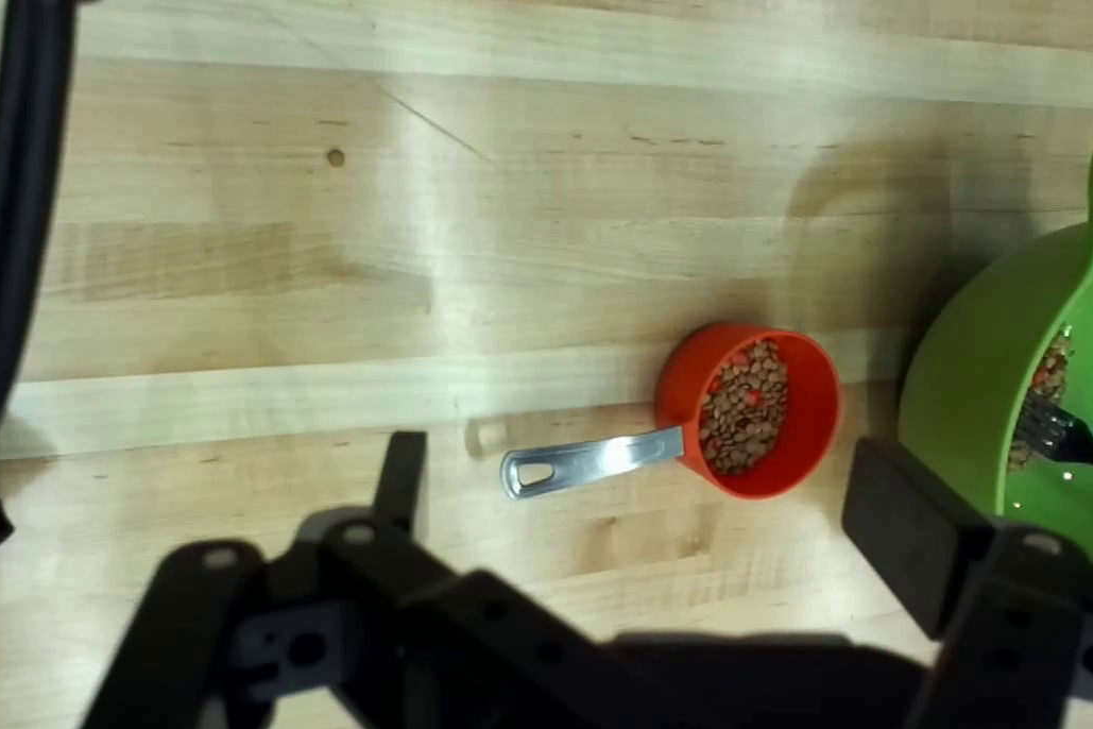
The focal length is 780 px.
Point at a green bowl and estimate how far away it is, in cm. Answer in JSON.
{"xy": [959, 380], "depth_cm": 32.1}
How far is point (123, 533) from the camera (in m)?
0.288
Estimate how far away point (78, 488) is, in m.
0.280
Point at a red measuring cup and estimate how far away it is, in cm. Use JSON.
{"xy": [586, 460], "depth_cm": 30.4}
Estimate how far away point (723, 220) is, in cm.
33.7
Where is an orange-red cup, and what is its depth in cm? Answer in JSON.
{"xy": [718, 341], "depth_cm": 32.2}
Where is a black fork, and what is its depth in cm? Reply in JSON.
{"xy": [1048, 428], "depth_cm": 39.3}
